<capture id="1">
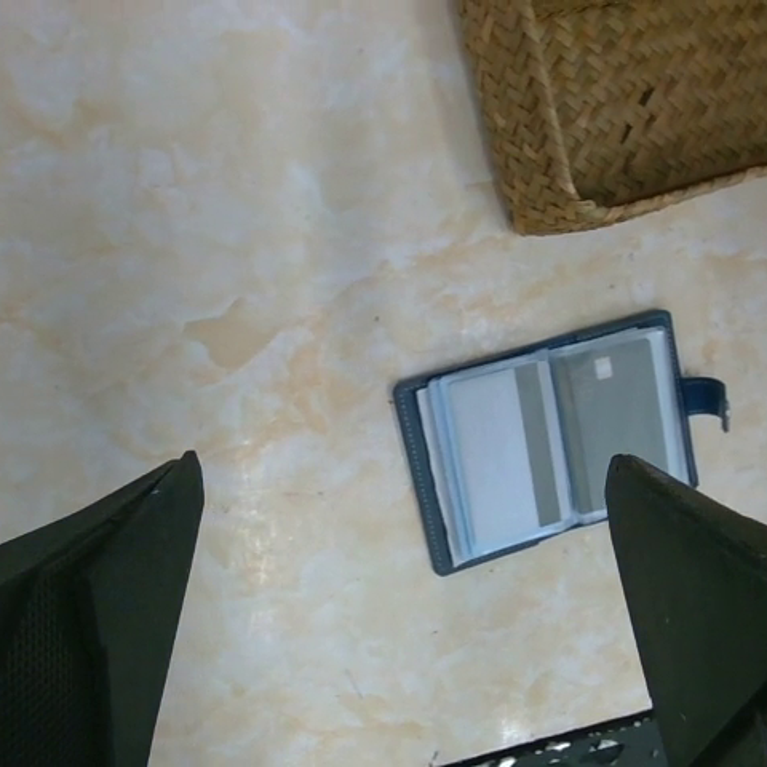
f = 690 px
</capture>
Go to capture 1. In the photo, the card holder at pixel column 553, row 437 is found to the right of the gripper.
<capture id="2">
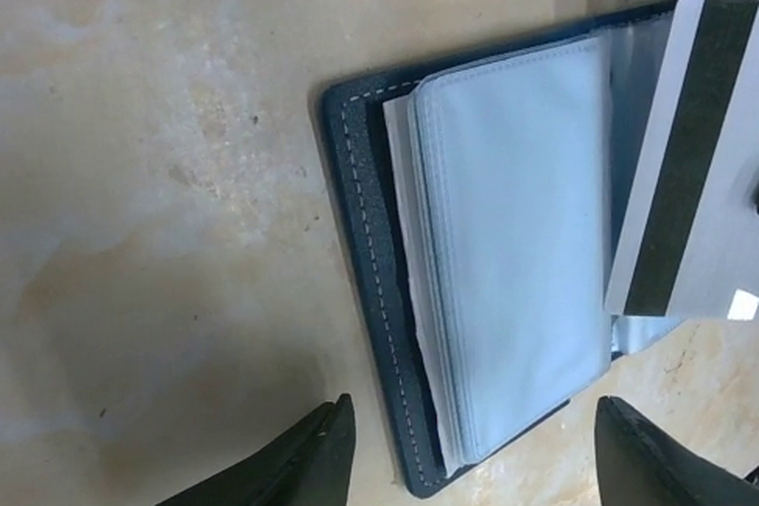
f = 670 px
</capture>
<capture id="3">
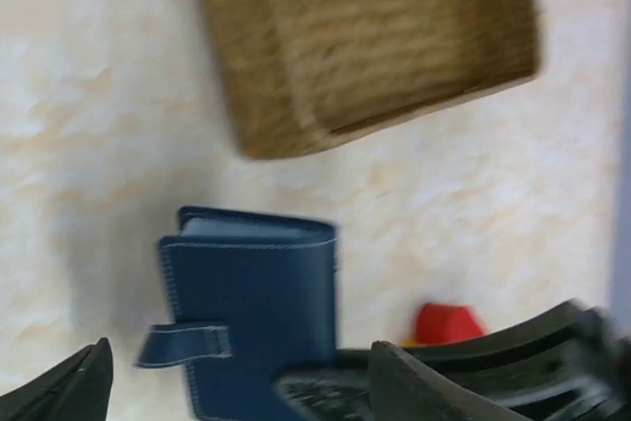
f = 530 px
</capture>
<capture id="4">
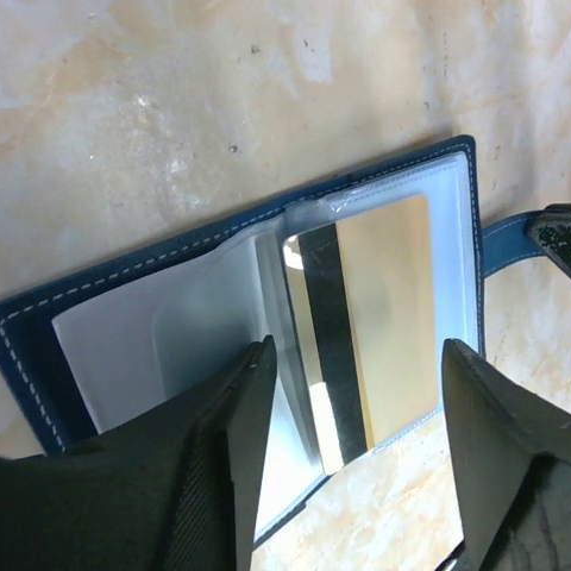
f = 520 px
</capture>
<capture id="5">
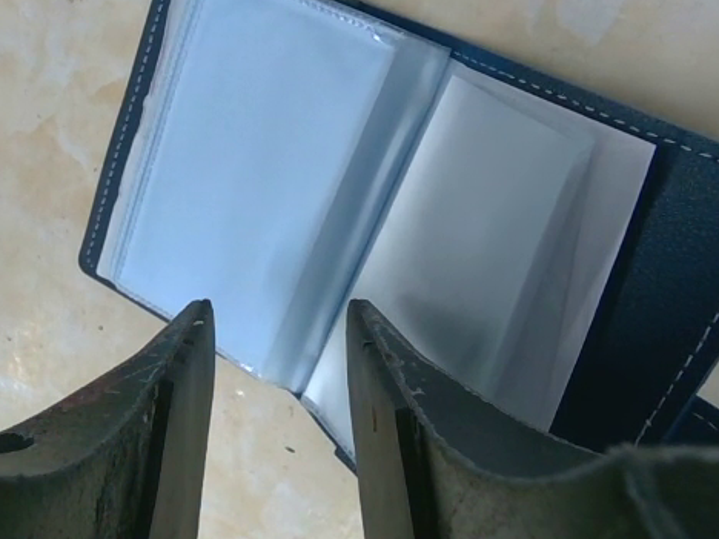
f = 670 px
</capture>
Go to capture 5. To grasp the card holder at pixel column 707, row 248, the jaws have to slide right.
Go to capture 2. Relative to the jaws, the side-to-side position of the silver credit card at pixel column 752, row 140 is 7.0 cm right.
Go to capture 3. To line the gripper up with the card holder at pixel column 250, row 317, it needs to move 0.5 cm right.
